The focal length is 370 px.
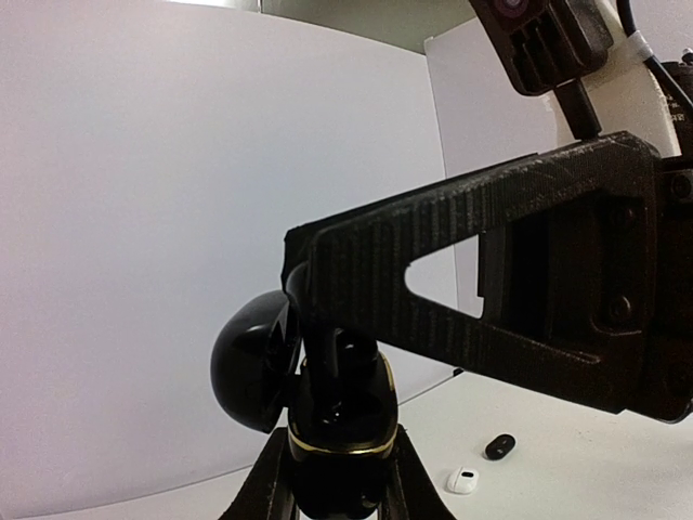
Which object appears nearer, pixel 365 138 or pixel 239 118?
pixel 239 118

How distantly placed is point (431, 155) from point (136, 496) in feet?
3.370

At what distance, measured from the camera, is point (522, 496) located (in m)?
0.415

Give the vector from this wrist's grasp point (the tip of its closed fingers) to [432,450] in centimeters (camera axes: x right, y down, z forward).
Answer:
(17.8, 30.9, 50.7)

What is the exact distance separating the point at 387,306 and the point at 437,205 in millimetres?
19

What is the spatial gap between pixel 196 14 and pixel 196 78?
0.147m

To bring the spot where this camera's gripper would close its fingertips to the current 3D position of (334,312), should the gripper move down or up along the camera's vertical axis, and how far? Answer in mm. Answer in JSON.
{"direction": "up", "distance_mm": 43}

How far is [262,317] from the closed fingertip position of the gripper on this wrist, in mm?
42

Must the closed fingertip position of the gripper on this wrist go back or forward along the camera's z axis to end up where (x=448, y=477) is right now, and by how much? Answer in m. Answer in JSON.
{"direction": "forward", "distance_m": 0.401}

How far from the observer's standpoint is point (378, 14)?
103.2 centimetres

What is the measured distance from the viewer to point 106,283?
0.498m

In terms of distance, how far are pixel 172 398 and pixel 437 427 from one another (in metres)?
0.515

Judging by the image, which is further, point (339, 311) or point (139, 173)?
point (139, 173)

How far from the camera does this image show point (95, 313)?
0.485 meters

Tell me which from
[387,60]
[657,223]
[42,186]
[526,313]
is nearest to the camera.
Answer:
[657,223]

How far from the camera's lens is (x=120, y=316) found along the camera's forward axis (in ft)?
1.669

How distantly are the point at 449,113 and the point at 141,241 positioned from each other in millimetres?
831

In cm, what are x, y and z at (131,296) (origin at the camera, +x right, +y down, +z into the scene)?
(-32.3, 6.7, 52.1)

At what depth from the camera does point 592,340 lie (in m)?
0.067

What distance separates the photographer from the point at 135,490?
0.492 meters

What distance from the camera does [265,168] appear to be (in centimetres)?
66.5

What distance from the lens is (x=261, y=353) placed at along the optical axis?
7.6 centimetres

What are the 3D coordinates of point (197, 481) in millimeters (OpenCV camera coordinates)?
(-253, 417, 555)

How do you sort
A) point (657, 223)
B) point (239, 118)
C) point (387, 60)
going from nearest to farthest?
point (657, 223), point (239, 118), point (387, 60)

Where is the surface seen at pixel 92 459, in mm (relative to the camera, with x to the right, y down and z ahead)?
(-405, 343, 456)

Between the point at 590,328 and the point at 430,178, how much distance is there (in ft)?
3.011

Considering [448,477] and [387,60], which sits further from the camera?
[387,60]
